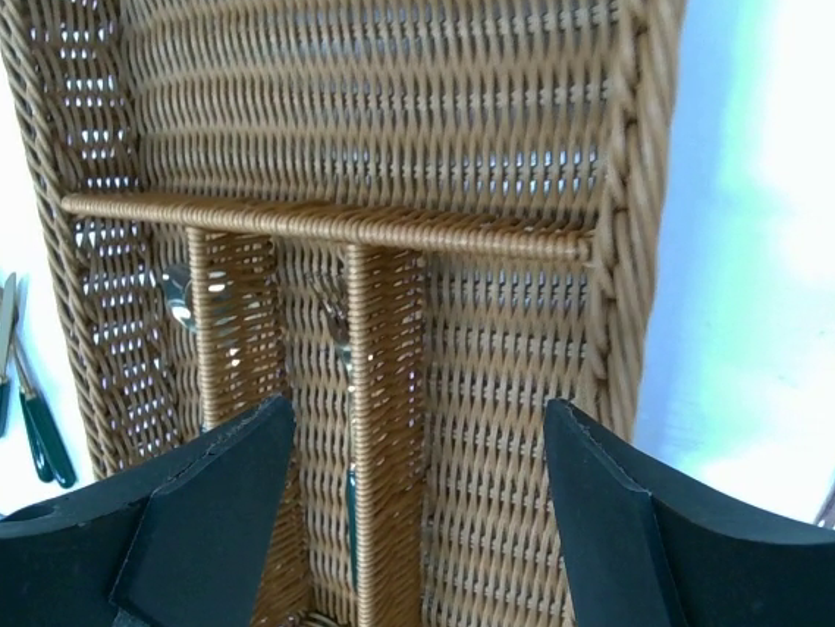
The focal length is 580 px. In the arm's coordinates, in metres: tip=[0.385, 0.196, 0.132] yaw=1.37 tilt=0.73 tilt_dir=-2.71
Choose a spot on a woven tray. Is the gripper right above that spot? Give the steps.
Woven tray: pixel (452, 149)
Where the gripper would land: (546, 315)
Offset right in the image ≈ -0.043 m
Offset up in the image ≈ 0.066 m
Image right, in the arm's axes = (cos(yaw), sin(yaw)) = (cos(1.37), sin(1.37)) = (0.199, 0.980)
Image up, in the arm's axes = (-sin(yaw), cos(yaw)) = (-0.980, 0.199)
Move = offset right × image right + offset up × image up = -0.043 × (0.199, 0.980) + 0.066 × (-0.980, 0.199) = (-0.073, -0.029) m
Goal = tip + move = (0.385, 0.196) + (-0.073, -0.029) = (0.312, 0.167) m
Distance to move = √((-0.073)² + (-0.029)²) = 0.079 m
Lined up (within 0.02 m)? 0.079 ≥ 0.02, so no
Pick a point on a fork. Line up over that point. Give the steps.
Fork: pixel (329, 288)
Where the gripper would land: (546, 315)
Offset right in the image ≈ -0.107 m
Offset up in the image ≈ 0.001 m
Image right, in the arm's axes = (cos(yaw), sin(yaw)) = (cos(1.37), sin(1.37)) = (0.199, 0.980)
Image up, in the arm's axes = (-sin(yaw), cos(yaw)) = (-0.980, 0.199)
Move = offset right × image right + offset up × image up = -0.107 × (0.199, 0.980) + 0.001 × (-0.980, 0.199) = (-0.022, -0.105) m
Goal = tip + move = (0.385, 0.196) + (-0.022, -0.105) = (0.363, 0.091) m
Distance to move = √((-0.022)² + (-0.105)²) = 0.107 m
Lined up to begin with (within 0.02 m)? 0.107 ≥ 0.02, so no
